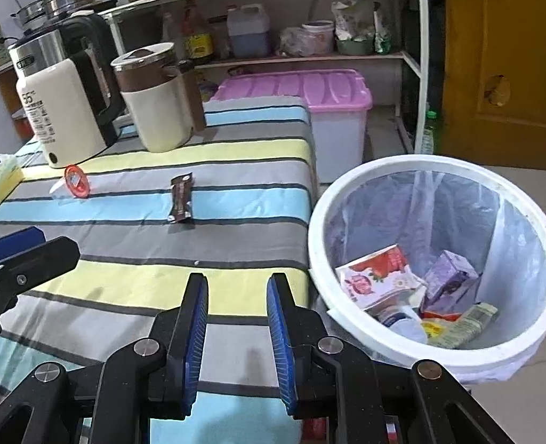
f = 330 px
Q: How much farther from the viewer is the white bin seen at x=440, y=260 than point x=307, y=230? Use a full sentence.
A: The additional distance from the camera to the white bin seen at x=440, y=260, beyond point x=307, y=230, is 5.4 cm.
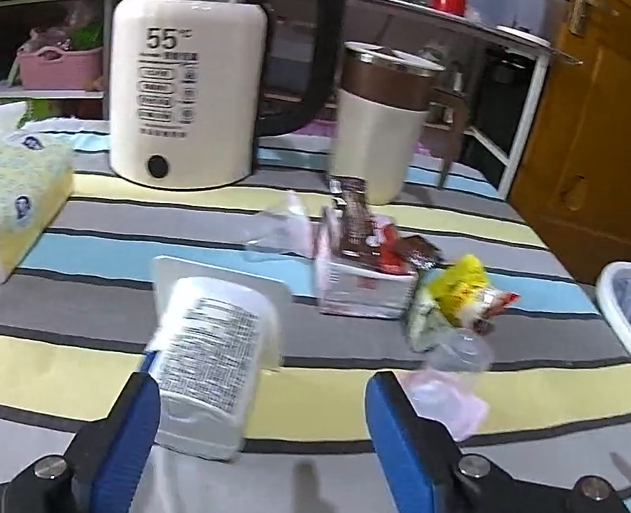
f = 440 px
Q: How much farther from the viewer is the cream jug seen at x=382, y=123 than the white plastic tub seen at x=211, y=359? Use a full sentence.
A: The additional distance from the camera to the cream jug seen at x=382, y=123, beyond the white plastic tub seen at x=211, y=359, is 20.7 cm.
